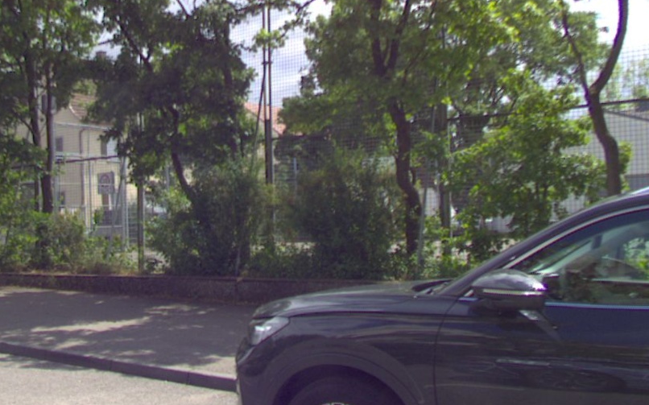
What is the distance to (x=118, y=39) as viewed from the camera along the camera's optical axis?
13.8 meters

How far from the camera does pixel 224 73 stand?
1228 cm

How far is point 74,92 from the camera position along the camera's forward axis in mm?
13029

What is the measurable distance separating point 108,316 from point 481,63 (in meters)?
5.82

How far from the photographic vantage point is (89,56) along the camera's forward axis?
1506cm

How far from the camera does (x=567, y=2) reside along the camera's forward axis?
32.1 ft

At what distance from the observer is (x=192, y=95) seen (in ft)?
40.5

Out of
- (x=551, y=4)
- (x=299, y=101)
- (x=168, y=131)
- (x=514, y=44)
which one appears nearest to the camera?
(x=551, y=4)

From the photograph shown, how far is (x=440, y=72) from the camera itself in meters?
11.0

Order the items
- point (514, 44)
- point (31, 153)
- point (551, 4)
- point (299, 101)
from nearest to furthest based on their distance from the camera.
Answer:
1. point (551, 4)
2. point (514, 44)
3. point (299, 101)
4. point (31, 153)

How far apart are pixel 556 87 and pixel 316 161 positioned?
3260mm

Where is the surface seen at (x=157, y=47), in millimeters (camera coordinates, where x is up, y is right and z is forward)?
(2316, -2548, 12060)

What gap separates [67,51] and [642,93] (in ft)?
31.0

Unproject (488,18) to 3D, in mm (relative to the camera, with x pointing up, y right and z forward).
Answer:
(2166, 1914, 10275)

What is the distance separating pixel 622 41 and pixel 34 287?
10045mm

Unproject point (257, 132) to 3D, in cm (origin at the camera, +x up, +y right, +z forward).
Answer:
(108, -108, 1286)

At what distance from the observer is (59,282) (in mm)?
13667

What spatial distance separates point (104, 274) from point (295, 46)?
4958 millimetres

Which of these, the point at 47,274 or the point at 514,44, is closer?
the point at 514,44

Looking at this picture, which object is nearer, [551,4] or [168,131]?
[551,4]

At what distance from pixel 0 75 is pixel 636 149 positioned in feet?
39.1

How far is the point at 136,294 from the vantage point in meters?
12.8
